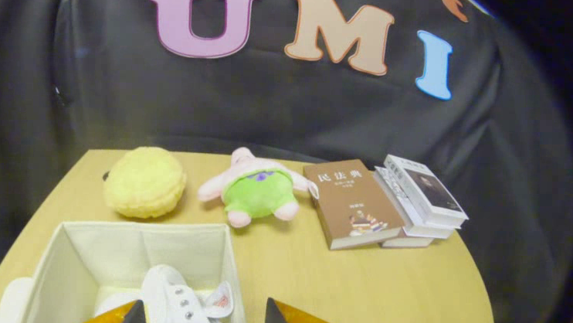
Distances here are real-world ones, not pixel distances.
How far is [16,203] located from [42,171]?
17.6cm

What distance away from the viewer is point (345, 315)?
350 millimetres

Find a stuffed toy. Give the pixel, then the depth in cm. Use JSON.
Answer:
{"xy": [259, 188], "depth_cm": 45.9}

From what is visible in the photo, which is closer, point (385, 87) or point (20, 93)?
point (20, 93)

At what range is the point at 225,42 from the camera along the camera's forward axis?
0.70m

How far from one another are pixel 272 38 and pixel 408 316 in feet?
2.89

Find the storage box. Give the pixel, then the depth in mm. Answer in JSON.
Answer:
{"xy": [144, 262], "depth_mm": 253}

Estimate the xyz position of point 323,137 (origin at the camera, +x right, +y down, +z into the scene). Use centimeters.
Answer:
(13.9, -10.3, 94.1)

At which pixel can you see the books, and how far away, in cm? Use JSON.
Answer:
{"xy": [384, 202], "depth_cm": 56.0}

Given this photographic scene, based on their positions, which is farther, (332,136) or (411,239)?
(332,136)

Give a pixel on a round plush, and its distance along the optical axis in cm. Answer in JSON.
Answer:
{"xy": [144, 183], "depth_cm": 40.4}

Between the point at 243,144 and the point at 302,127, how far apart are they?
226mm

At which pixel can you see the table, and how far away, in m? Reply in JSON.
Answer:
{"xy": [368, 292], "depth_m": 0.406}

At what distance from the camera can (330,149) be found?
96.8cm

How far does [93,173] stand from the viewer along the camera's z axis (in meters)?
0.55

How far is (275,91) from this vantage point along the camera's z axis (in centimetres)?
82.3

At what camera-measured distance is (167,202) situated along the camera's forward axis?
41.8 cm

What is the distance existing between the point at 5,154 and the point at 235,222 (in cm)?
80.4

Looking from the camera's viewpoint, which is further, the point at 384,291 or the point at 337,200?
the point at 337,200

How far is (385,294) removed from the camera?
0.41 metres

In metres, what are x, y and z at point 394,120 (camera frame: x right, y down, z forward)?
(0.423, -0.193, 0.909)

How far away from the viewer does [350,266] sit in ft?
1.49
